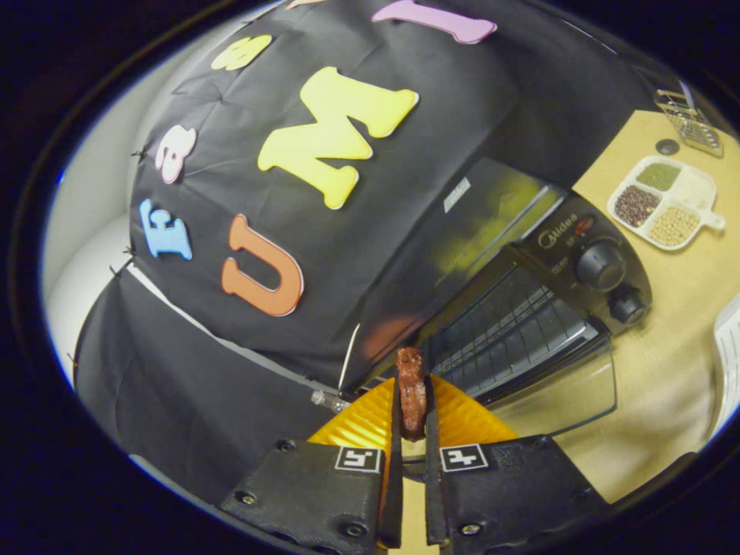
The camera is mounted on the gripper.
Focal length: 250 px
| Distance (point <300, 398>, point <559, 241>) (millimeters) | 1146 |
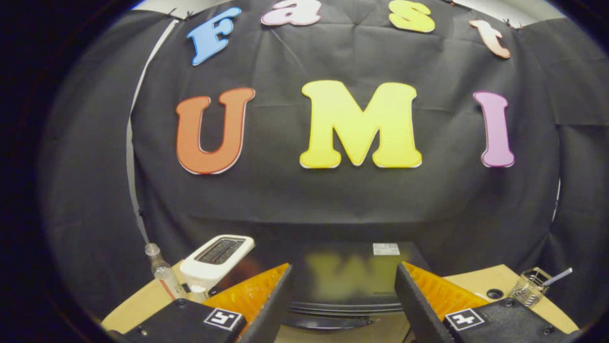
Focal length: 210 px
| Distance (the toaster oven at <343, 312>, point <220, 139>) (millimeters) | 625 |
